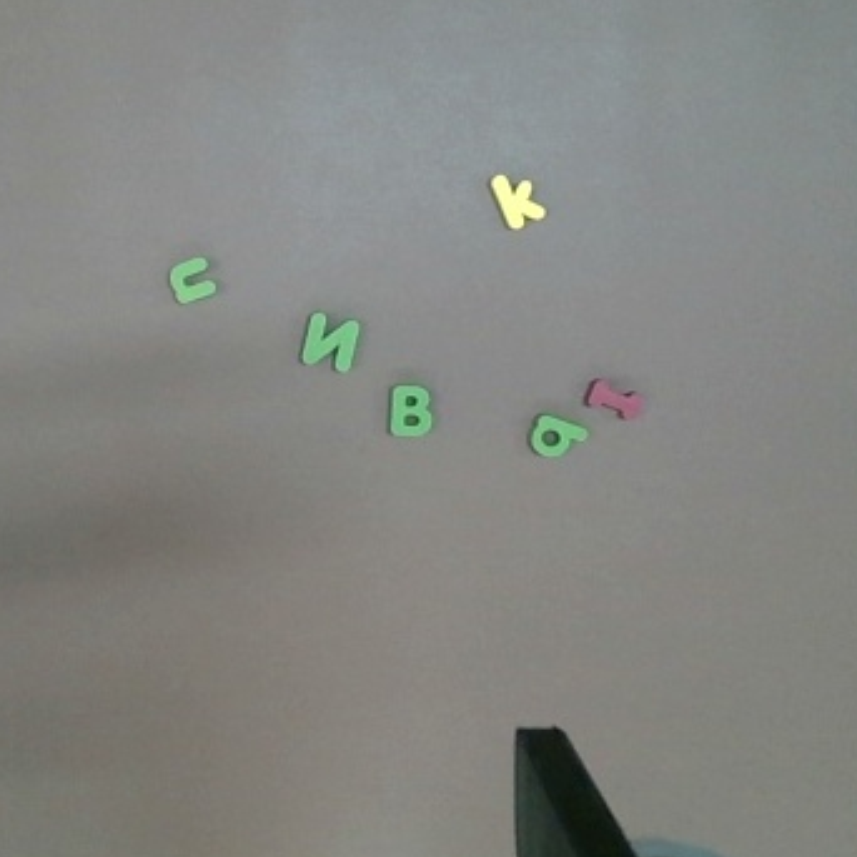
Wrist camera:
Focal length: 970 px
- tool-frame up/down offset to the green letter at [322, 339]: up 4.2 centimetres
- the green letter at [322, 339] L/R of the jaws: right
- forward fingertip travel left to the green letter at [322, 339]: 43.1 centimetres
